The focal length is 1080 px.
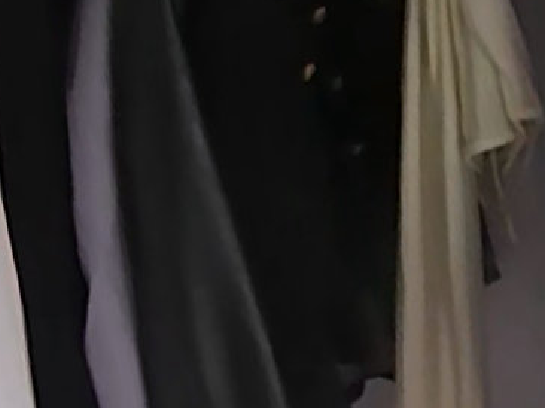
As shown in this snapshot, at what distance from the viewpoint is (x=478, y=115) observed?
88.9 centimetres

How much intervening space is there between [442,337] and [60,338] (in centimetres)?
34.6

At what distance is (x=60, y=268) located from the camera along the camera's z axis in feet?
2.678

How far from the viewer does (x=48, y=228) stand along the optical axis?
31.40 inches

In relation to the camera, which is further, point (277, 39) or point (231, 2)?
point (277, 39)

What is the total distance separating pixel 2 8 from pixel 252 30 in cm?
24.9

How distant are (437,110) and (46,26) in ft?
1.184

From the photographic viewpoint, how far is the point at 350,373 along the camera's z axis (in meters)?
0.948

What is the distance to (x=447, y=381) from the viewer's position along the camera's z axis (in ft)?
3.280

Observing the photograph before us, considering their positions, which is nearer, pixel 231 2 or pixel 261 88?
pixel 231 2

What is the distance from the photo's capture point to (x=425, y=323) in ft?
3.193

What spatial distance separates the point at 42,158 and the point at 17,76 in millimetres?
77

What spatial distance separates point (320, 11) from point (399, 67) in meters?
0.087

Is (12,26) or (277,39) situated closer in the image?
(12,26)

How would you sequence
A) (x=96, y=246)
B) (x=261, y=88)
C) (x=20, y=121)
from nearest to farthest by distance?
(x=20, y=121) → (x=96, y=246) → (x=261, y=88)

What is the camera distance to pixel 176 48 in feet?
2.403

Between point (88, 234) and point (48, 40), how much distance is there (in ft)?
0.576

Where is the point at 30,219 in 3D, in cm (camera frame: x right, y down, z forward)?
(-17.8, 1.1, 78.8)

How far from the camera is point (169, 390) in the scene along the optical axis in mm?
860

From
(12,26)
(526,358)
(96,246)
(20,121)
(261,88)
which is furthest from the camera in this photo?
(526,358)

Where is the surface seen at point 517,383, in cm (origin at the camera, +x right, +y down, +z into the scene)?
(30.4, 22.4, 136.5)

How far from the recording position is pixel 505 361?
4.495 ft

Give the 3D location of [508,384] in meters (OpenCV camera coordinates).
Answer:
(0.295, 0.227, 1.373)
